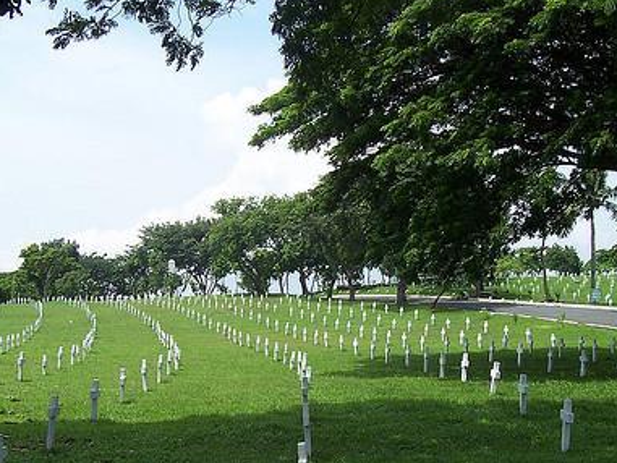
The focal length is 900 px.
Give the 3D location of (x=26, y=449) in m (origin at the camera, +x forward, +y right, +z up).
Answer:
(12.09, -3.88, -3.00)

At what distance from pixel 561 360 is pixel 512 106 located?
28.2 ft

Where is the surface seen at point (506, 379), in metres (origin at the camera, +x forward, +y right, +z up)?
(20.94, 4.55, -3.42)

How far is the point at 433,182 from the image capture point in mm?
20211

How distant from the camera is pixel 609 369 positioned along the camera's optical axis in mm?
22149

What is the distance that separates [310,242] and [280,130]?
167ft

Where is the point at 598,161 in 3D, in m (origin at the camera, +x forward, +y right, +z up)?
(18.06, 5.69, 1.38)

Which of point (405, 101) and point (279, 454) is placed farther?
point (405, 101)

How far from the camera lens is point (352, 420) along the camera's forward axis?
575 inches

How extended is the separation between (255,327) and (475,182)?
24.6 metres

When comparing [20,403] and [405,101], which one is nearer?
[20,403]

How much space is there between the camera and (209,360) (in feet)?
94.2

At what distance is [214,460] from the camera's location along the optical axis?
11.3 metres

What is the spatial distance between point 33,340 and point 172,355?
1238cm

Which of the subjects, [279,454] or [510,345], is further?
[510,345]

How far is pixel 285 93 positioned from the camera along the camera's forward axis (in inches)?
950

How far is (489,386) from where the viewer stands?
19.5 m

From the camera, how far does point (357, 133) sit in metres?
21.0

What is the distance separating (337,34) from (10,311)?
49519 mm

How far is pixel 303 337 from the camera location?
36.0 m

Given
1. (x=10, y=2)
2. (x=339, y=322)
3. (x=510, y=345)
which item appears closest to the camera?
(x=10, y=2)

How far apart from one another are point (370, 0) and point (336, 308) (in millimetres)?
40529

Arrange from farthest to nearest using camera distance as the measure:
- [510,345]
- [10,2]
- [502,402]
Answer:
1. [510,345]
2. [502,402]
3. [10,2]
